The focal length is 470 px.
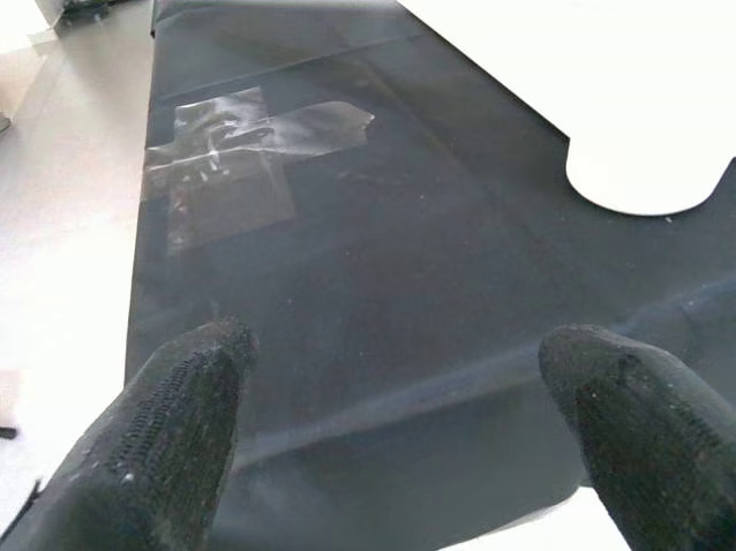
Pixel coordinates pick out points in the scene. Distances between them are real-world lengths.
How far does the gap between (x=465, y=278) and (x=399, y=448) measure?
8.3 cm

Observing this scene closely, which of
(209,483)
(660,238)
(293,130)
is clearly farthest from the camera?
(293,130)

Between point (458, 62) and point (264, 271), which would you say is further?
point (458, 62)

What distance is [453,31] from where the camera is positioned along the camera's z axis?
37.7 centimetres

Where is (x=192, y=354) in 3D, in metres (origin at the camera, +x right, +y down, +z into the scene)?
(-0.030, 0.013, 0.079)

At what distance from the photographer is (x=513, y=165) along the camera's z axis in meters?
0.267

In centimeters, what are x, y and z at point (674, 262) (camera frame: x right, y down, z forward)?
(13.8, -0.6, 20.7)

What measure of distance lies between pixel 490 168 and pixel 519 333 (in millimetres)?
113

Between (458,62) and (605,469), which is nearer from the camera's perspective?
(605,469)

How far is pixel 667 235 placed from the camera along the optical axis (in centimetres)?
21.6

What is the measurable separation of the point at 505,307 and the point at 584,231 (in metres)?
0.062

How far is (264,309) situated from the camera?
0.222 m

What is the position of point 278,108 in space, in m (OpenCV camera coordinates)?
(-0.068, -0.127, 0.353)

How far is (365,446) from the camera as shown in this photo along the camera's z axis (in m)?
0.183

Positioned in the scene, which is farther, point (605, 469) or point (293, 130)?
point (293, 130)

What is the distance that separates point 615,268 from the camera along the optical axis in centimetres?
21.0

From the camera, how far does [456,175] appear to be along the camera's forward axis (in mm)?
269

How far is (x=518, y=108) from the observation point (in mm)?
306

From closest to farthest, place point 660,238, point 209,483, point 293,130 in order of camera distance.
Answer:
point 209,483 → point 660,238 → point 293,130

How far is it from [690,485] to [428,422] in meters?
0.130

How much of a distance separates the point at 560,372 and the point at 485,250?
0.142 m

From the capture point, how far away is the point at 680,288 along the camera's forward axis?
0.199m

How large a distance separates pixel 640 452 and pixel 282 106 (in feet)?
1.126
